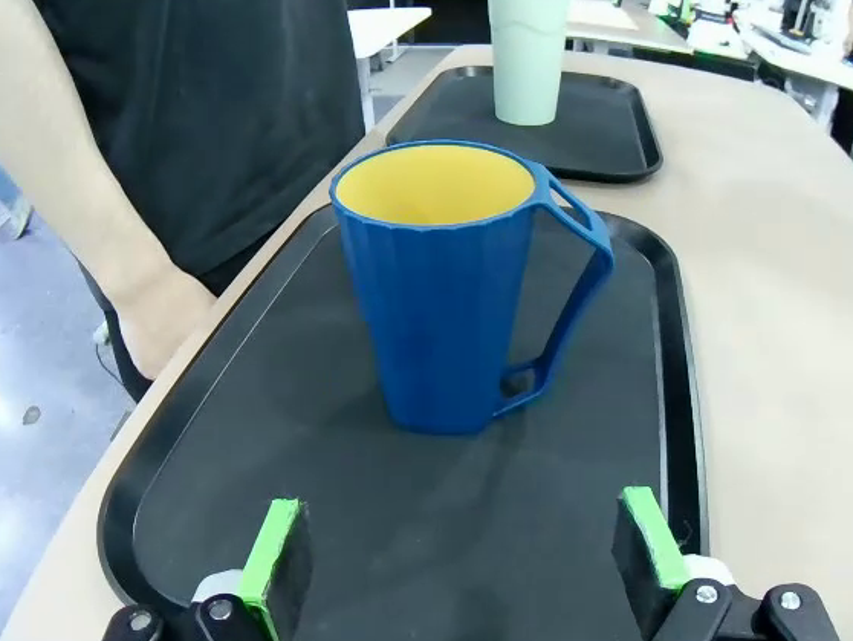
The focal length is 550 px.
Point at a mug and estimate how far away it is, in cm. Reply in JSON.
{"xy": [450, 285], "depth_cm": 19.0}
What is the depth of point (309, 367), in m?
0.29
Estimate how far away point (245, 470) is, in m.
0.24
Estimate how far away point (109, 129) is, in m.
0.31
